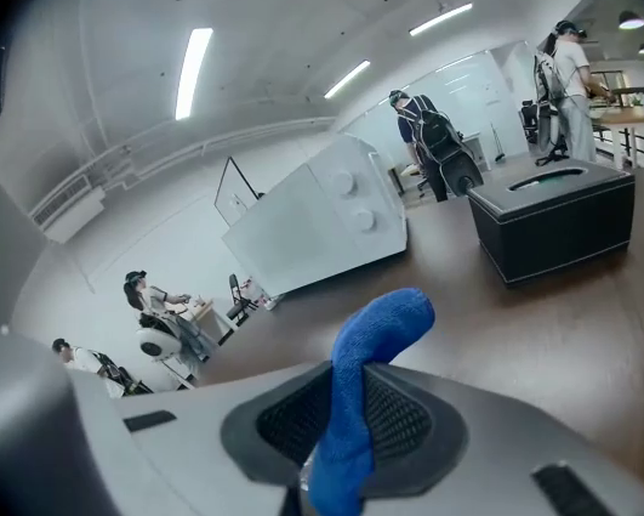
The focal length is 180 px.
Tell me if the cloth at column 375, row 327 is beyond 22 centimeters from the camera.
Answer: No.
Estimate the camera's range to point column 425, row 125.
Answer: 118.7 centimeters.
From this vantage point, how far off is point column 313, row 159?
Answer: 31.8 centimeters.
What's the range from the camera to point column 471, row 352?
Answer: 13.2 centimeters.
